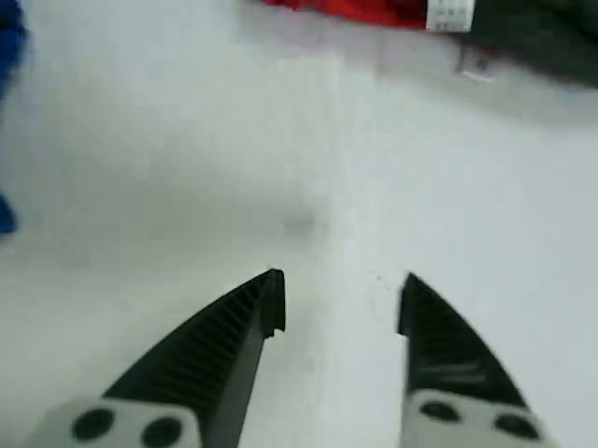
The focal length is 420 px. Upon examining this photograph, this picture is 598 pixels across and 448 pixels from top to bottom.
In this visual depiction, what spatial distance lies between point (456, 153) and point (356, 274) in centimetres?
5.8

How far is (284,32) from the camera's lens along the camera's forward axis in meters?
0.144

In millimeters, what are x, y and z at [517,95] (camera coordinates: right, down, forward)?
(82, -46, 157)

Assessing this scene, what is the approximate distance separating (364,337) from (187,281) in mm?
70

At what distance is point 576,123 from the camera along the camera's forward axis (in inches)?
6.40

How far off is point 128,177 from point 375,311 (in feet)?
0.333

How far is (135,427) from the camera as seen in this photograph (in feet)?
0.231

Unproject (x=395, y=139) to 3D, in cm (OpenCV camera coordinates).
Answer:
(3.7, -2.9, 15.4)

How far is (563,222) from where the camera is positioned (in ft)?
0.549

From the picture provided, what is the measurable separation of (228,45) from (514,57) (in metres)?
0.101

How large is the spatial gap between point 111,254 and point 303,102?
0.085 metres

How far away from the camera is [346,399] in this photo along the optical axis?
0.544 feet

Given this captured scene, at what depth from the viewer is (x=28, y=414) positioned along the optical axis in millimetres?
151

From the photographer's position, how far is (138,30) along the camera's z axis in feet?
0.451

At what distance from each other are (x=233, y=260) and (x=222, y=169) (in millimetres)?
33

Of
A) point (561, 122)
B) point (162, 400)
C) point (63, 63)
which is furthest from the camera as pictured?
point (561, 122)

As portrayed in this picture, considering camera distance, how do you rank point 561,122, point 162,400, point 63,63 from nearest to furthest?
point 162,400
point 63,63
point 561,122

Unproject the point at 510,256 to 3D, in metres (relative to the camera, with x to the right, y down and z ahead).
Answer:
(0.085, 0.015, 0.166)

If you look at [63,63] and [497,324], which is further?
[497,324]

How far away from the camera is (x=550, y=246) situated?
16.8 cm

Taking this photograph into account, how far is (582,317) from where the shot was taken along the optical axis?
174 mm

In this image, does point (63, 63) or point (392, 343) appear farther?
point (392, 343)
